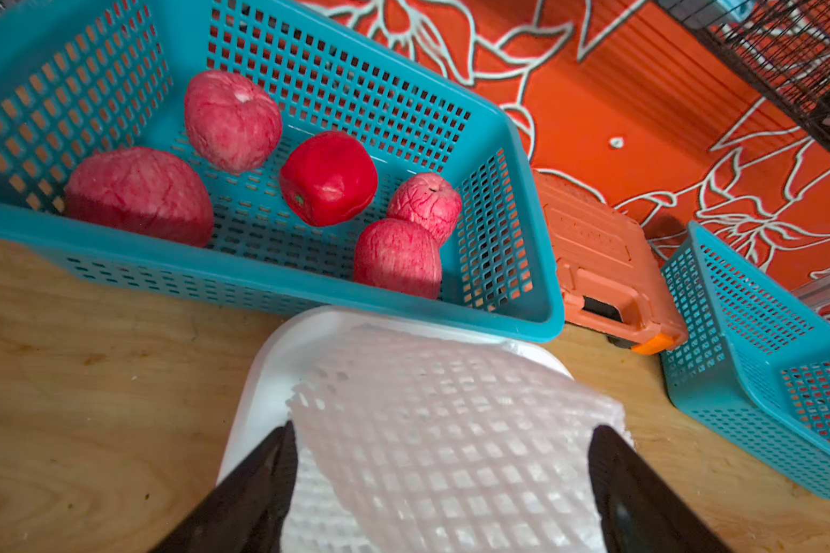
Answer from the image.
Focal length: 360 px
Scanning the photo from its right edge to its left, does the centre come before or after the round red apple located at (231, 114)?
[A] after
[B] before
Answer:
B
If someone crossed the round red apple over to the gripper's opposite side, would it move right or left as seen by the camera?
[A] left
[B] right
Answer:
B
